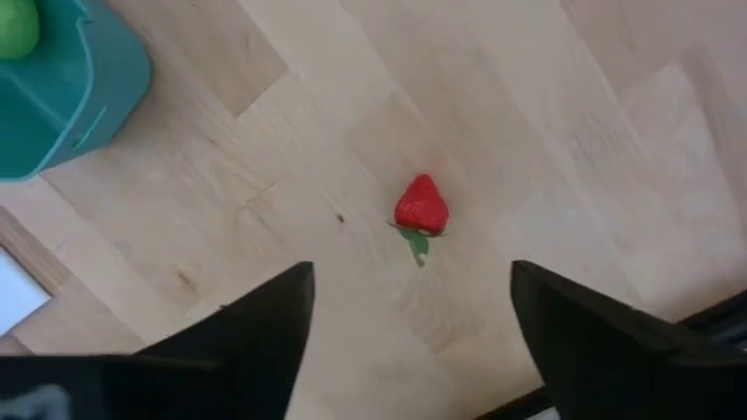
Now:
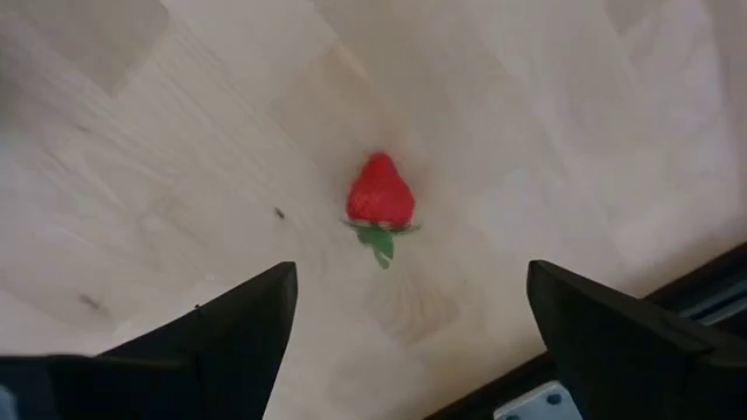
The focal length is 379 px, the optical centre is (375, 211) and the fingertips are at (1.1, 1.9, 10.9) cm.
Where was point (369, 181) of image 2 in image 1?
[414, 193]
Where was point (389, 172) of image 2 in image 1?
[430, 188]
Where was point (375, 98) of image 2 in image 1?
[424, 133]
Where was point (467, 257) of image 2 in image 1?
[492, 270]
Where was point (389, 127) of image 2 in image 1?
[433, 155]
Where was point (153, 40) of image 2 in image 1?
[271, 81]
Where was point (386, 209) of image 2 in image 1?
[426, 217]
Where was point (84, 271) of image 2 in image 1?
[186, 251]
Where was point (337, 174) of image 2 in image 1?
[390, 188]
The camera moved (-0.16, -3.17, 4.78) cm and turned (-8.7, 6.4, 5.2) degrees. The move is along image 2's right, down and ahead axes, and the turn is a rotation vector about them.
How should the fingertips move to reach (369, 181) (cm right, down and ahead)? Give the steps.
In image 1: (414, 193)
Lens distortion: small
Without the rotation = (414, 193) rotated by (8.7, -6.4, -5.2) degrees = (367, 133)
Shift in y = 133 - 181 = -48 px
Pixels from centre = 133 - 211 = -78 px
Depth = (focal length * move down - pixels from centre * move ahead) / shift = (379 * (-3.17) - (-78) * 4.78) / (-48) = (-1201.43 - (-372.84)) / (-48) = -828.59 / (-48) = 17.3 cm
Right of the camera = (x - centre x) * depth / focal length = (369 - 375) * 17.3 / 379 = -0.3 cm
Down from the camera = (y - centre y) * depth / focal length = (181 - 211) * 17.3 / 379 = -1.4 cm
Offset = (right, down, depth) - fingertips = (-0.3, -1.4, 17.3) - (1.1, 1.9, 10.9) = (-1.4, -3.3, 6.4) cm
Between the fingers? no
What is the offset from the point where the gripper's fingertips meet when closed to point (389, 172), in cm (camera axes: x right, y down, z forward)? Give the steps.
In image 1: (430, 188)
Lens distortion: small
Without the rotation = (430, 188) rotated by (8.7, -6.4, -5.2) degrees = (383, 127)
Shift in y = 127 - 172 = -45 px
Pixels from centre = 127 - 211 = -84 px
Depth = (focal length * move down - pixels from centre * move ahead) / shift = (379 * (-3.17) - (-84) * 4.78) / (-45) = (-1201.43 - (-401.52)) / (-45) = -799.91 / (-45) = 17.8 cm
Right of the camera = (x - centre x) * depth / focal length = (389 - 375) * 17.8 / 379 = 0.7 cm
Down from the camera = (y - centre y) * depth / focal length = (172 - 211) * 17.8 / 379 = -1.8 cm
Offset = (right, down, depth) - fingertips = (0.7, -1.8, 17.8) - (1.1, 1.9, 10.9) = (-0.4, -3.7, 6.9) cm
Between the fingers? no
